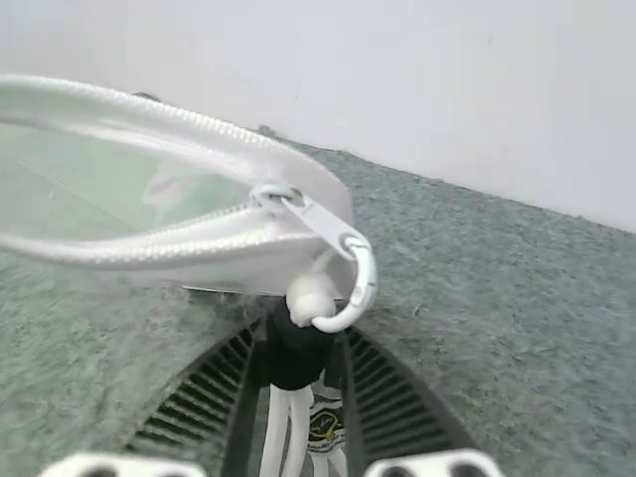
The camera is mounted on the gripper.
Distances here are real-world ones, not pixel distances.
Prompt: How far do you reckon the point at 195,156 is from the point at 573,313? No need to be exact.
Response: ~25 centimeters.

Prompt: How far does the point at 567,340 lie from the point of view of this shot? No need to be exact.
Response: ~26 centimeters.

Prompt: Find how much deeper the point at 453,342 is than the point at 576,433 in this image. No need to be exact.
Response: ~5 centimeters.

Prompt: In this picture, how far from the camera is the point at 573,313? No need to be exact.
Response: ~27 centimeters.

